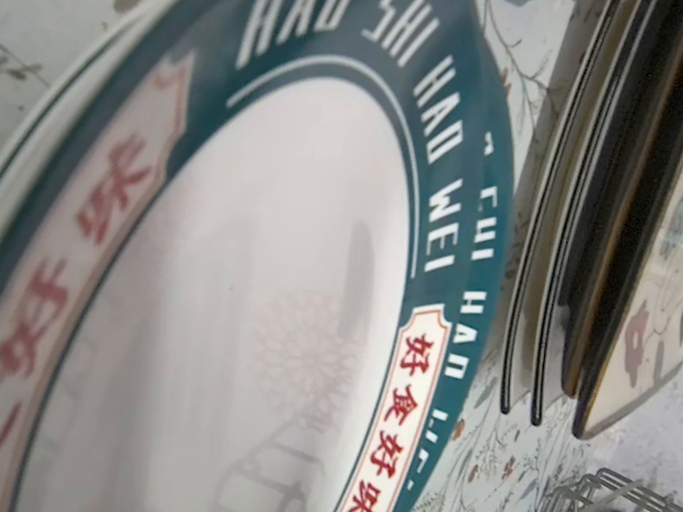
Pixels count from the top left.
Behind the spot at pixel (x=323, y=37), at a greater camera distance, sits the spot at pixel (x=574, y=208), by 14 cm.
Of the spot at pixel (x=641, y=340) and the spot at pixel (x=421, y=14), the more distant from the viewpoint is the spot at pixel (x=641, y=340).
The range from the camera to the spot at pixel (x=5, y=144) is 9 cm.
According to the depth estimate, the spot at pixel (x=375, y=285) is 17 cm from the camera.
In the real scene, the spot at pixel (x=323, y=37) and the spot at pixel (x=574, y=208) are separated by 17 cm, point to point.
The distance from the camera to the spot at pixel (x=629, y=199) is 25 cm.
